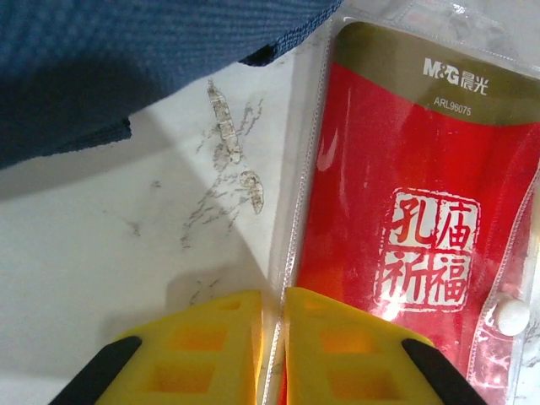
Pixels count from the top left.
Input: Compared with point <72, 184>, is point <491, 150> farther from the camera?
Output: Yes
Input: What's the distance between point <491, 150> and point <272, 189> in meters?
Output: Around 0.07m
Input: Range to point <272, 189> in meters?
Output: Around 0.09m
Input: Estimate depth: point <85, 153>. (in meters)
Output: Around 0.07m
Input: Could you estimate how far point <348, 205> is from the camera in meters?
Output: Around 0.09m
